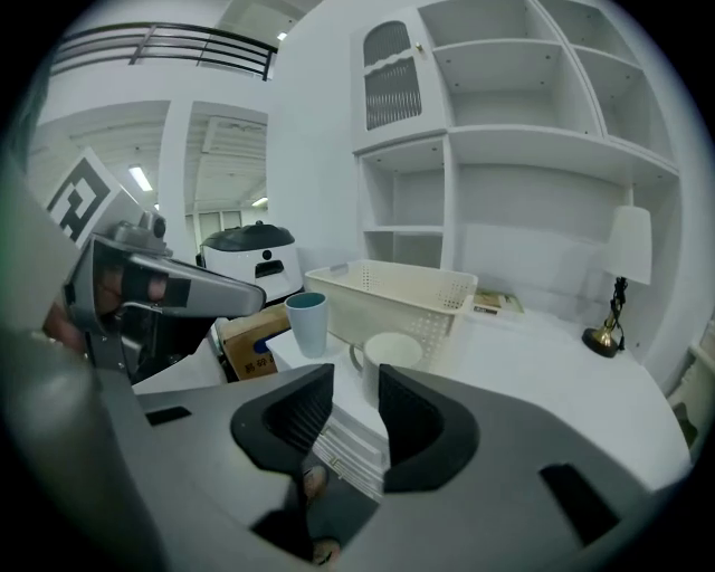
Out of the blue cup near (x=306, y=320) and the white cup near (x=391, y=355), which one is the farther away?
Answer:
The blue cup.
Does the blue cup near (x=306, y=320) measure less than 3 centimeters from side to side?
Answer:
Nope.
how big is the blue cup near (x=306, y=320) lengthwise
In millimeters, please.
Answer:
132 millimeters.
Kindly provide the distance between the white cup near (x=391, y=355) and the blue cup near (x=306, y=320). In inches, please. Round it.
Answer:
6 inches.
